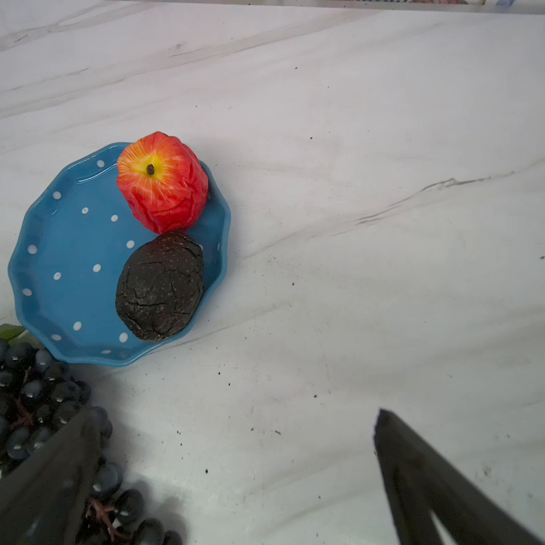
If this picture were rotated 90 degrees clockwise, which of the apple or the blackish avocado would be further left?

the blackish avocado

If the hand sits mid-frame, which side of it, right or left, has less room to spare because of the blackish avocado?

left

